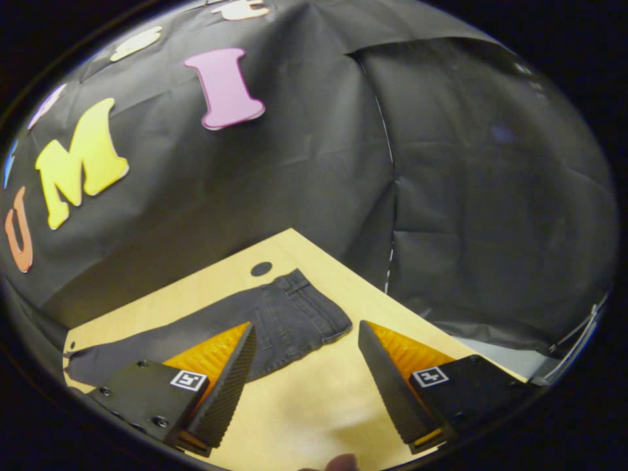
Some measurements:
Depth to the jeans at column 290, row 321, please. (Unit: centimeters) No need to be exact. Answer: 28
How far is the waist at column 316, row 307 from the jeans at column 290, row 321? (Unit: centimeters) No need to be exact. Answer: 5
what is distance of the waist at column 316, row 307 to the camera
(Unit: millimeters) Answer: 294
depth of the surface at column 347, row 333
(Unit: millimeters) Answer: 253
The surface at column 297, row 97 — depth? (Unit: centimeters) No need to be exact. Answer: 43
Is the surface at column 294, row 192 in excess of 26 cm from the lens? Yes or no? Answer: yes
